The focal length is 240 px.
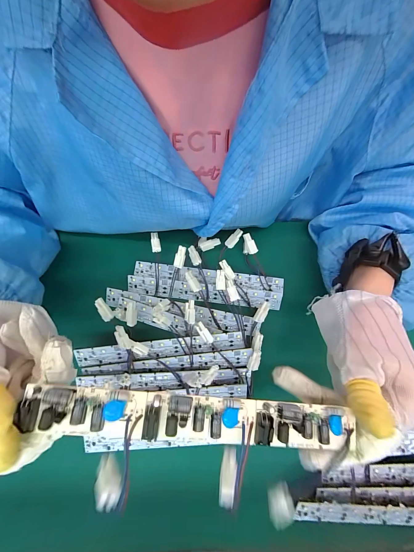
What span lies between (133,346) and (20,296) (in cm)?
11.0

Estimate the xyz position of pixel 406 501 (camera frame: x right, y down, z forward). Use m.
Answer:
(0.200, 0.227, 0.238)

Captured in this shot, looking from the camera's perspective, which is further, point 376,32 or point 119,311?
point 119,311

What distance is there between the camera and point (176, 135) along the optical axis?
0.194 meters

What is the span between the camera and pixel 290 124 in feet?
0.611

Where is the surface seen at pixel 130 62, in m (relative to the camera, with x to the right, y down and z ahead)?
(-0.050, -0.138, 0.154)

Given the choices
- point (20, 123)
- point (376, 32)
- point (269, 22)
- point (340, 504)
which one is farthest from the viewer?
point (340, 504)

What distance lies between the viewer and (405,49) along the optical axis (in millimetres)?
170

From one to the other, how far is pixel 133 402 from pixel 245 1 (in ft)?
0.767

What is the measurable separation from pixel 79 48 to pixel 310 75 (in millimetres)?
146

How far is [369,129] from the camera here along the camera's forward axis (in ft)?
0.712

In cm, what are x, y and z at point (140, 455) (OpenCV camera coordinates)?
(-19.1, 51.4, 68.0)

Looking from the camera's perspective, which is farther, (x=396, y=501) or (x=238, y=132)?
(x=396, y=501)

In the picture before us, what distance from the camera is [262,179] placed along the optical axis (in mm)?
210

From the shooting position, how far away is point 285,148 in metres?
0.196

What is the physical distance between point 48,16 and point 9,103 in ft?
0.283

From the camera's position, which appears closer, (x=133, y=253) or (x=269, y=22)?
(x=269, y=22)

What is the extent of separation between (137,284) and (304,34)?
26.5 centimetres

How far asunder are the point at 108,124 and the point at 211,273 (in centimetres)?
19.1

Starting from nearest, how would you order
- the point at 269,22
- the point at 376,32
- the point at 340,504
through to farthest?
the point at 269,22 → the point at 376,32 → the point at 340,504

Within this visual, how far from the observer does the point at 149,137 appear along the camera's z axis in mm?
174

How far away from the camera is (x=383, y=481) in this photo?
0.814ft

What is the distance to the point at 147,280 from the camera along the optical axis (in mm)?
296
